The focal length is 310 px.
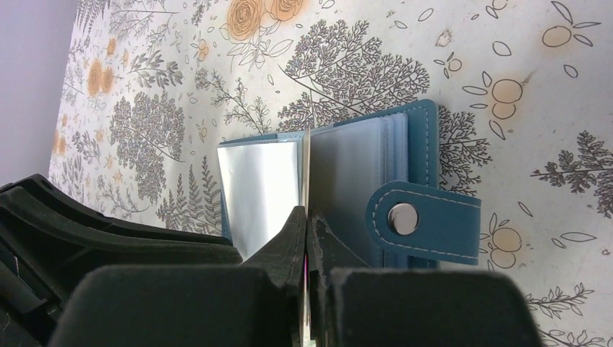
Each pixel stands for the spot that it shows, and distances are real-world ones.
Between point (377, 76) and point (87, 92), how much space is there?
411 mm

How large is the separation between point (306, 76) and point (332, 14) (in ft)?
0.123

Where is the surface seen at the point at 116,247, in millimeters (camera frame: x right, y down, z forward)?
(-96, 35, 155)

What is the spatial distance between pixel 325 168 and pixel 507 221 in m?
0.083

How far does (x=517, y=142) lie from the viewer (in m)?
0.123

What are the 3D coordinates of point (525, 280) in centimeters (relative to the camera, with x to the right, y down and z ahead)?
(8.4, 4.0, 12.0)

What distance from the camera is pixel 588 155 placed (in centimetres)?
11.0

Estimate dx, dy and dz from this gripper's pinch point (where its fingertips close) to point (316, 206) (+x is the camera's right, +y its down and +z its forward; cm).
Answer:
(0.4, -0.3, 1.7)

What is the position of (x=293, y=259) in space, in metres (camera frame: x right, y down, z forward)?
(-0.004, 0.022, 0.085)

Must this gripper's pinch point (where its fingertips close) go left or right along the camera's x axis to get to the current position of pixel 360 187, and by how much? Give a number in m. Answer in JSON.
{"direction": "right", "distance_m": 0.024}

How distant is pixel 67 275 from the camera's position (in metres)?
0.144

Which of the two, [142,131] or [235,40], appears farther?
[142,131]

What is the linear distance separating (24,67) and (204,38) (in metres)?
0.397

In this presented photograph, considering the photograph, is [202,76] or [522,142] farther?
[202,76]

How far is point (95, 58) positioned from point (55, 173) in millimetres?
207

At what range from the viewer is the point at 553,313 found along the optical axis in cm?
11.5

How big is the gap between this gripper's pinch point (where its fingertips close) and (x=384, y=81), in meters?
0.077

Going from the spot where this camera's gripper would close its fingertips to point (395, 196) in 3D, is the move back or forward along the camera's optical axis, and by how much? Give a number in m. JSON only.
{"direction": "back", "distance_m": 0.047}

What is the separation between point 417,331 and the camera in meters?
0.030

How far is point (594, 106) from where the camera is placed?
4.32 inches

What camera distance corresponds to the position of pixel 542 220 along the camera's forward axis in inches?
4.62

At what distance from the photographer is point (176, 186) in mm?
268

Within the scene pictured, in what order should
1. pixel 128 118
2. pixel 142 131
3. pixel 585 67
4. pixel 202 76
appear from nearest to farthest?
pixel 585 67
pixel 202 76
pixel 142 131
pixel 128 118

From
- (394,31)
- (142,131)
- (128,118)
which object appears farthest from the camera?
(128,118)

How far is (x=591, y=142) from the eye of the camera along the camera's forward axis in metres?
0.110

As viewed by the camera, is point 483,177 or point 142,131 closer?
point 483,177

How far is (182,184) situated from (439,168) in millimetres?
207
